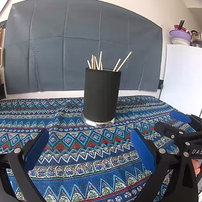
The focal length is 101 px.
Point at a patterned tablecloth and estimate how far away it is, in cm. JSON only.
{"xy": [73, 161], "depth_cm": 17.6}
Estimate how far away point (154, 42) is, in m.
0.592
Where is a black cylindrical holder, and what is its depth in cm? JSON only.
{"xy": [101, 96], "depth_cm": 27.2}
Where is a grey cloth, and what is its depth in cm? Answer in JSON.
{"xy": [81, 48], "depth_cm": 50.5}
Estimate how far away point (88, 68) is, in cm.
26.8
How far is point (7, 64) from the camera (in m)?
0.420
